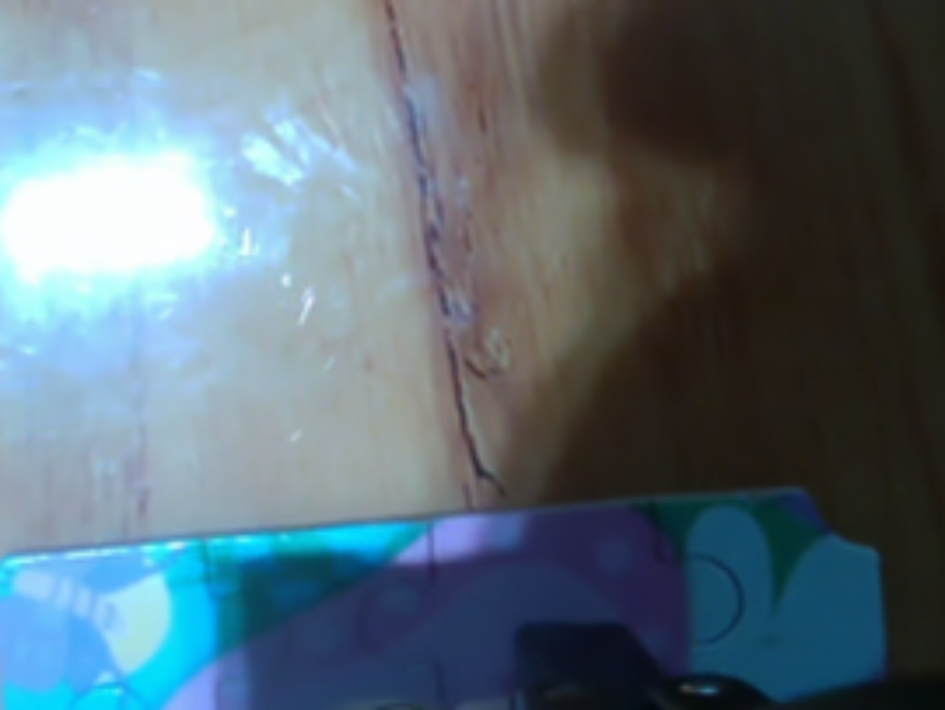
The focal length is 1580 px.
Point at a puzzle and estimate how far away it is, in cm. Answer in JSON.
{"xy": [190, 641], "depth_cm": 21.8}
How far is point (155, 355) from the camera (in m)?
0.217
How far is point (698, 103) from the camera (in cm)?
21.4
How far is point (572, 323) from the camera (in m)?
0.216
